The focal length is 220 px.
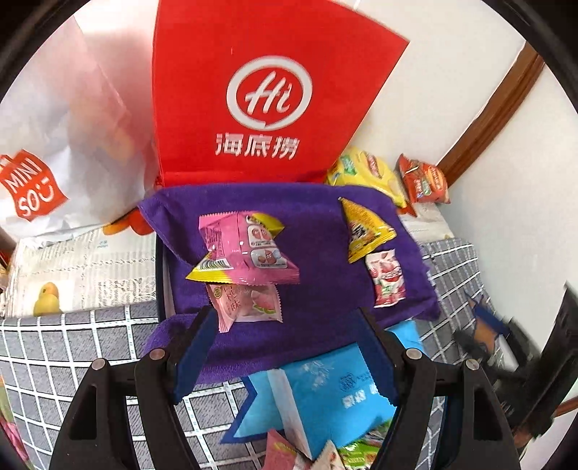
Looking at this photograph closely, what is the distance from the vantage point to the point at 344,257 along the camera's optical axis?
288mm

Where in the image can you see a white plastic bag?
(54,145)

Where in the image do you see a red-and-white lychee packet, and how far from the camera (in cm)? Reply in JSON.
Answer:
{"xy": [386, 278], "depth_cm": 26.3}

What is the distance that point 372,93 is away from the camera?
181mm

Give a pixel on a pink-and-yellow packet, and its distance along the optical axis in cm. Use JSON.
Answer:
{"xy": [248, 248], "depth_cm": 18.2}

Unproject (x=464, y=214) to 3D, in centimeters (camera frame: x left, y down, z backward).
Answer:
(-53.4, -10.8, -49.3)

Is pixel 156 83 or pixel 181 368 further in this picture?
pixel 156 83

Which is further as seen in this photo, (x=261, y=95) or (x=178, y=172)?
(x=178, y=172)

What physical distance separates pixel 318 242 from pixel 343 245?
0.037 metres

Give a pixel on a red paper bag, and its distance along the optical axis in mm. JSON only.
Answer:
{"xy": [266, 101], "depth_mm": 179}

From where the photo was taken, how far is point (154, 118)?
0.156 m

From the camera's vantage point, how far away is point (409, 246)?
292mm

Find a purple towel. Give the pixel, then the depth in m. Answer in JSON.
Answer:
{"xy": [317, 230], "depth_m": 0.297}

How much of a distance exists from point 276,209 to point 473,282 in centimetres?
46.5

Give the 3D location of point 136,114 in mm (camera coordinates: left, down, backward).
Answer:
(181, -166, -185)

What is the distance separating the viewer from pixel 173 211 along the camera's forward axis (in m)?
0.226

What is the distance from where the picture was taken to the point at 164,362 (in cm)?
6.5

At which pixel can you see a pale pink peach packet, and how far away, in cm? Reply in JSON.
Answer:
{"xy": [245, 303], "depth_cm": 19.6}

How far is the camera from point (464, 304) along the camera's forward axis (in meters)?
0.318

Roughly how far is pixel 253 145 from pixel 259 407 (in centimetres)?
27.1

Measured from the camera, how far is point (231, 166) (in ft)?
0.805

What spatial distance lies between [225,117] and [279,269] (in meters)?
0.157

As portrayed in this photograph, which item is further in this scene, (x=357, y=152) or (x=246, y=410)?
(x=357, y=152)
